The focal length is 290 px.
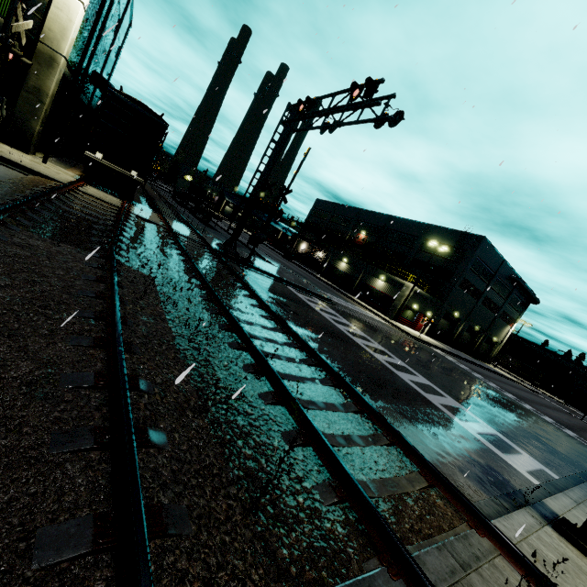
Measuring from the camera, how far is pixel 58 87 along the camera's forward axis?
15578 millimetres

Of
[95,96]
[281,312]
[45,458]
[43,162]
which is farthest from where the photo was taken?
[95,96]

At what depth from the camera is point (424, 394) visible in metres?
10.5

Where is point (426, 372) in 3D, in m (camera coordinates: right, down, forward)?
(6.84, 4.07, 15.05)

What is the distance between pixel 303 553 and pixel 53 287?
4956 millimetres

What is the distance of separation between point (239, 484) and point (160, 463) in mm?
836

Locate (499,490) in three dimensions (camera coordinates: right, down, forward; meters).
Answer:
(4.34, 4.14, 6.18)

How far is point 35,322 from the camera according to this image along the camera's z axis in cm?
361

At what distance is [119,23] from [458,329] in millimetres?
52864

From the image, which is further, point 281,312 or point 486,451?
point 281,312

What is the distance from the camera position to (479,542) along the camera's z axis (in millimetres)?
3701

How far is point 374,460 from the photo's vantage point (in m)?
4.45

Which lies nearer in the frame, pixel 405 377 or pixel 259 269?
pixel 405 377

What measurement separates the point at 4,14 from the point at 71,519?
2060 centimetres

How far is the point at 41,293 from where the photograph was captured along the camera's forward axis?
14.0 feet

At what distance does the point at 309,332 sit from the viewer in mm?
10672

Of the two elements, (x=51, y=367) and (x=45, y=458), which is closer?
(x=45, y=458)

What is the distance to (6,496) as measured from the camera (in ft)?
6.15

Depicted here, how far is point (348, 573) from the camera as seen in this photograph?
2535 mm

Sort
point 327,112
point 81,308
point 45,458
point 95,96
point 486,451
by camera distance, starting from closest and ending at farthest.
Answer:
point 45,458 → point 81,308 → point 486,451 → point 327,112 → point 95,96

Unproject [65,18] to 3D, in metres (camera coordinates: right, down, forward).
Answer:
(-10.45, -12.59, 13.45)

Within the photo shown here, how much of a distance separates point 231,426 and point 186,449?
0.78 metres

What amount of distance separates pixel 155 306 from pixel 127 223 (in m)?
7.40
